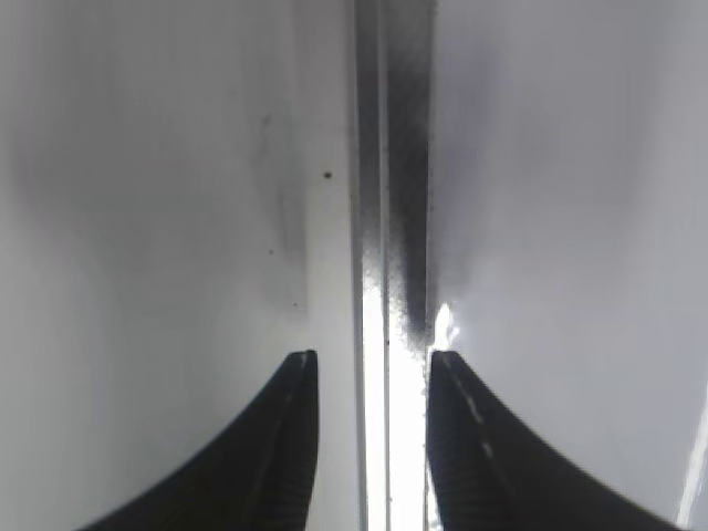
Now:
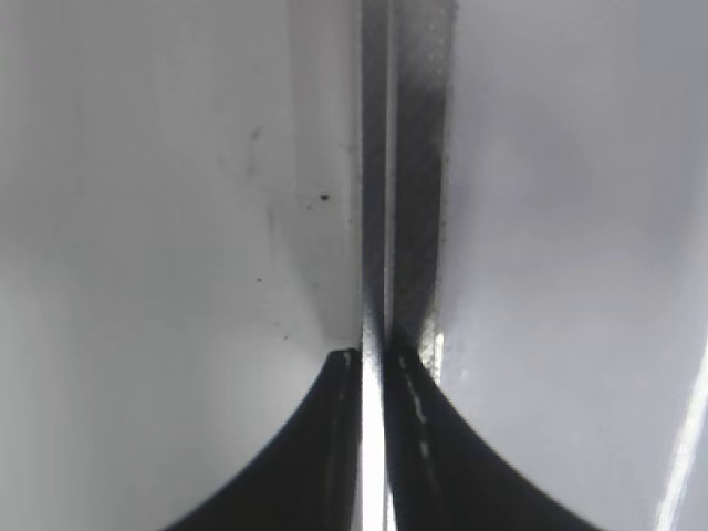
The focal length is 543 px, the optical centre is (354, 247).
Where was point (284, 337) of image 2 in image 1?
[294, 301]
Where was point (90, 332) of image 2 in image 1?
[124, 297]
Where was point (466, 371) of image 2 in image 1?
[455, 329]
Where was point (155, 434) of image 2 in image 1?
[180, 391]
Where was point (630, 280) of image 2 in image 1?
[597, 245]
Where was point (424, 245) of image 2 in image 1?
[415, 215]
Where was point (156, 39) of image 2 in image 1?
[184, 39]
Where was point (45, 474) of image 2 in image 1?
[82, 429]
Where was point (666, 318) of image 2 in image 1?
[631, 279]
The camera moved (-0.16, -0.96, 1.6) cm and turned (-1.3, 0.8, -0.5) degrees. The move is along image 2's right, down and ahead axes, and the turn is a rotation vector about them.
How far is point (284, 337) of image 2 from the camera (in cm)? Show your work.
In image 1: (294, 301)
Lens distortion: small
Without the rotation = (294, 301) rotated by (1.3, -0.8, 0.5) degrees = (286, 288)
Parallax in y = 288 - 337 = -49 px
Pixels from centre = 288 - 247 = 41 px
Depth = (focal length · move down - pixels from centre · move ahead) / parallax = (543 · (-0.96) - 41 · 1.6) / (-49) = (-521.28 - 65.6) / (-49) = -586.88 / (-49) = 12.0 cm
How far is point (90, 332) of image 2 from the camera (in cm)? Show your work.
In image 1: (124, 297)
Lens distortion: small
Without the rotation = (124, 297) rotated by (1.3, -0.8, 0.5) degrees = (115, 283)
Parallax in y = 283 - 332 = -49 px
Pixels from centre = 283 - 247 = 36 px
Depth = (focal length · move down - pixels from centre · move ahead) / parallax = (543 · (-0.96) - 36 · 1.6) / (-49) = (-521.28 - 57.6) / (-49) = -578.88 / (-49) = 11.8 cm
